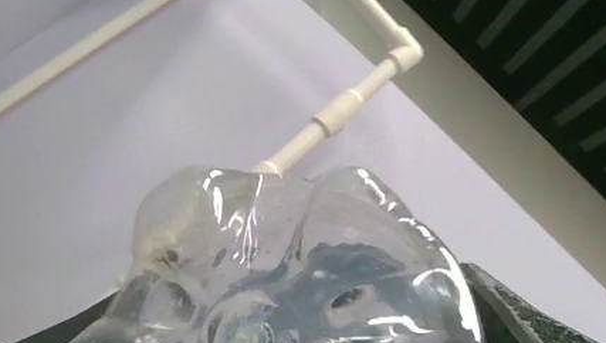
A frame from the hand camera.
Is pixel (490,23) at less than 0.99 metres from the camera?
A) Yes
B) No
B
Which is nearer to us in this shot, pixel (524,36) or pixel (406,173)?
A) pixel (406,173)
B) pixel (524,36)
A
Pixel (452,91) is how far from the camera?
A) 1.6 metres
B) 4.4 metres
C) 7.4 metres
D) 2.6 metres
D
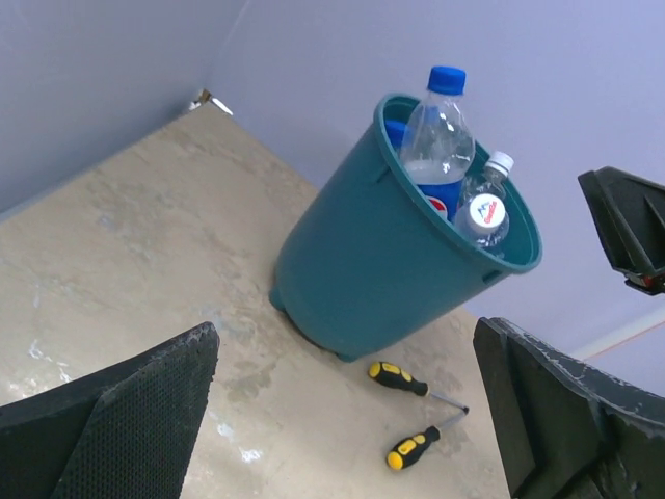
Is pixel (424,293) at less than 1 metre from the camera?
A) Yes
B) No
A
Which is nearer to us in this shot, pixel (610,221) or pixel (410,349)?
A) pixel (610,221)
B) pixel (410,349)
A
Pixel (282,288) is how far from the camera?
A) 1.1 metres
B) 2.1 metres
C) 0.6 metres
C
